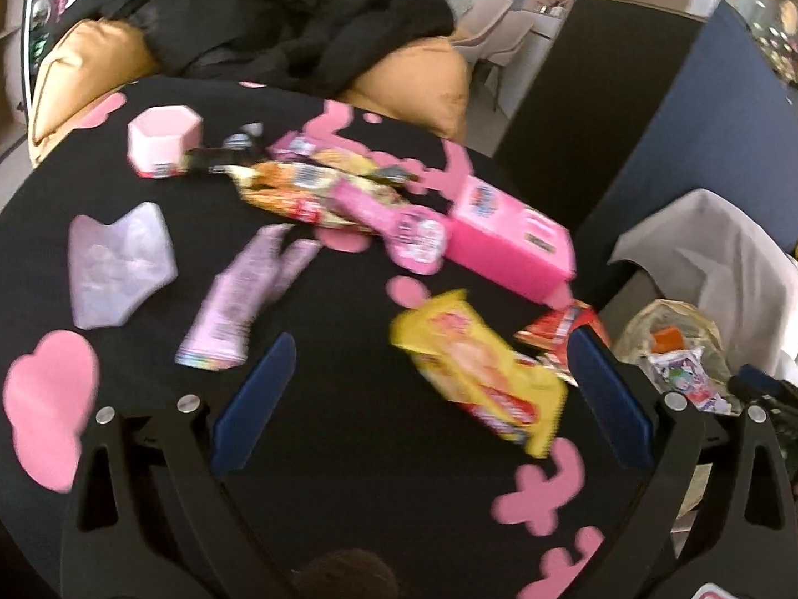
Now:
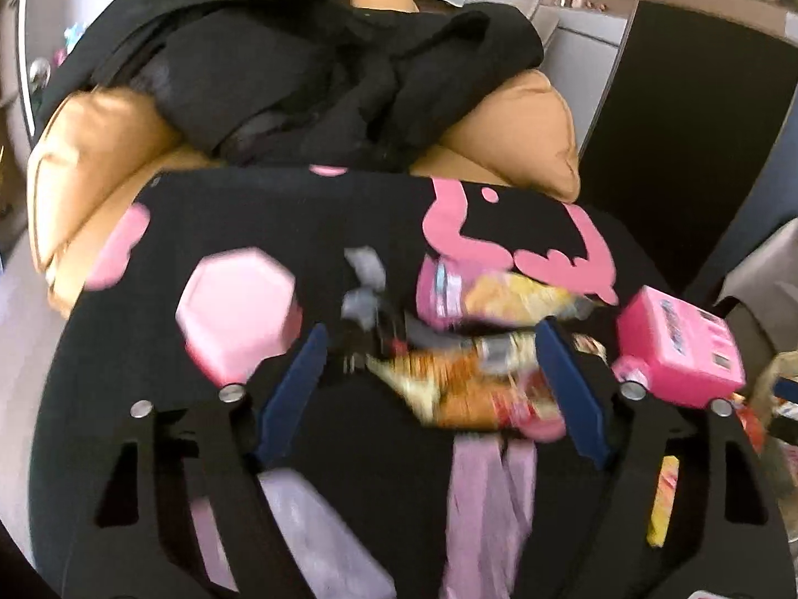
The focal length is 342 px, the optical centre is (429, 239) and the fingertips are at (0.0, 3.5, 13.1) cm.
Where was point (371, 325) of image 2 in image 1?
[237, 149]
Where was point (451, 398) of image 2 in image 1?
[265, 189]
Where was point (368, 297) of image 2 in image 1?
[244, 137]
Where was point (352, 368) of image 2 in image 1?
[217, 170]
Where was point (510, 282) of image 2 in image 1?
[355, 159]
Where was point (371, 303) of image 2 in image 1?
[244, 141]
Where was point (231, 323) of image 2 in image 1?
[157, 130]
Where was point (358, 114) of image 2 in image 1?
[283, 54]
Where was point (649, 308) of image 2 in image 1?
[462, 186]
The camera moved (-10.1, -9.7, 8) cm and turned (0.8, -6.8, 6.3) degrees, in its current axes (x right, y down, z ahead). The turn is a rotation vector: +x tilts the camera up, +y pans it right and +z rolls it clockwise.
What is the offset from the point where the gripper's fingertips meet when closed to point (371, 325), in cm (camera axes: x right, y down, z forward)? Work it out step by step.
In image 1: (237, 149)
Lens distortion: too large to triangulate
Depth by eye ≈ 17.5 cm
Right of the camera ≈ -3.1 cm
Down from the camera ≈ 4.5 cm
From the fingertips = (right, down, depth) - fingertips = (-3.1, 4.5, 17.5) - (0.0, 3.5, 13.1) = (-3.1, 1.0, 4.4) cm
Is that point where the fingertips would close? no
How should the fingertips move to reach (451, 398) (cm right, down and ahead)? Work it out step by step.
In image 1: (265, 189)
Lens distortion: too large to triangulate
Depth by eye ≈ 14.8 cm
Right of the camera ≈ 1.1 cm
Down from the camera ≈ 7.4 cm
From the fingertips = (right, down, depth) - fingertips = (1.1, 7.4, 14.8) - (0.0, 3.5, 13.1) = (1.1, 3.9, 1.7) cm
Is that point where the fingertips would close? no
